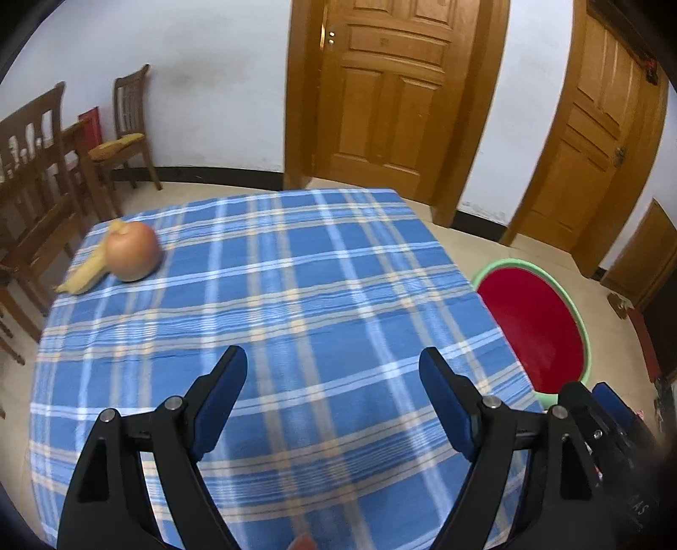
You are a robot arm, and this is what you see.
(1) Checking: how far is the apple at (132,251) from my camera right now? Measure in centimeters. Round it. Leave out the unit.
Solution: 21
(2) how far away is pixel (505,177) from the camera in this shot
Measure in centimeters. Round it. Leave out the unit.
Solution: 107
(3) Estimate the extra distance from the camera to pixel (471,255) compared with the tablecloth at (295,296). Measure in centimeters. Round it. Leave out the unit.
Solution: 98
